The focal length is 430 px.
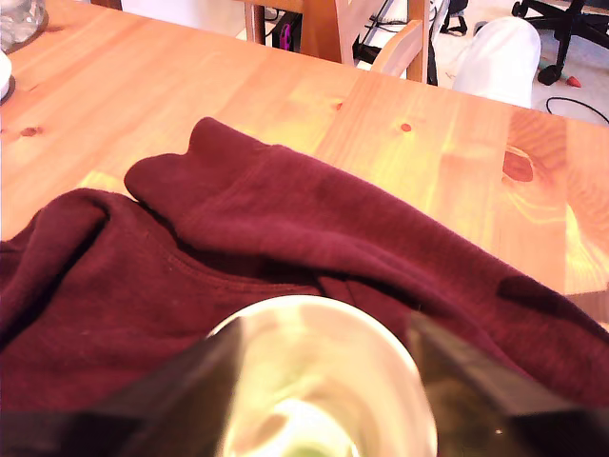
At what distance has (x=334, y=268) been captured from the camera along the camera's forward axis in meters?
0.23

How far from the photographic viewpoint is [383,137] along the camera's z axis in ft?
1.15

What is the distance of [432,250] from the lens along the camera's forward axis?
0.26 metres

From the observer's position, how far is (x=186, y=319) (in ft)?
0.75

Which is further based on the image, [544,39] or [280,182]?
[544,39]

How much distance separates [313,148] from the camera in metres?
0.34

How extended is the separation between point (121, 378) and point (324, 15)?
1.288ft

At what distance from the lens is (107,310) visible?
230mm

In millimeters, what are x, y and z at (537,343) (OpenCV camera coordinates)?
(121, 58, 227)

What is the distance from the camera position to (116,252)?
246 mm

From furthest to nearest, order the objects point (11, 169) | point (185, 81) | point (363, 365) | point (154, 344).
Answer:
point (185, 81)
point (11, 169)
point (154, 344)
point (363, 365)

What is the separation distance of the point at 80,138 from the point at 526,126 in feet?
1.19

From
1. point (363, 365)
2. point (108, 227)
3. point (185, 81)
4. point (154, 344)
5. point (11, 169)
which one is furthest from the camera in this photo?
point (185, 81)

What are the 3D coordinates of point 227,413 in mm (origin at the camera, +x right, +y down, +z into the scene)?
(-21, 48, 114)

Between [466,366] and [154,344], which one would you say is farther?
[154,344]

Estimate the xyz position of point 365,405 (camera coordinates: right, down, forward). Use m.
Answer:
(0.021, 0.062, 0.155)

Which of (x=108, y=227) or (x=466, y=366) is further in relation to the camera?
(x=108, y=227)

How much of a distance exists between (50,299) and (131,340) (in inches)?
2.19

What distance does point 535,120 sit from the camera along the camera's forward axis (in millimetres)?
373

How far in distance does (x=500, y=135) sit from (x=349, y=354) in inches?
10.92

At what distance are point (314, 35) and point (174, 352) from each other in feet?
1.25

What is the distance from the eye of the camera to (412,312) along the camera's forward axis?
0.733 ft

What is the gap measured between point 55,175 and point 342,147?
0.692ft
